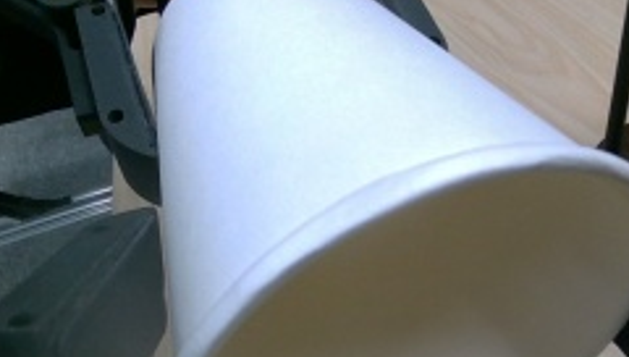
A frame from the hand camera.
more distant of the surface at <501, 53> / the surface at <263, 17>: surface at <501, 53>
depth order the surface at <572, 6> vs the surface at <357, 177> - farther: surface at <572, 6>
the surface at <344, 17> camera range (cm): 9.2
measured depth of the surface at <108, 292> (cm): 6.6
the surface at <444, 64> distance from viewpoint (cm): 7.9
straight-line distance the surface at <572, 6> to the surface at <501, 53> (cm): 7.2
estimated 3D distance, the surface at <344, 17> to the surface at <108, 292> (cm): 5.5
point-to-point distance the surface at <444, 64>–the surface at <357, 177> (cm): 3.0
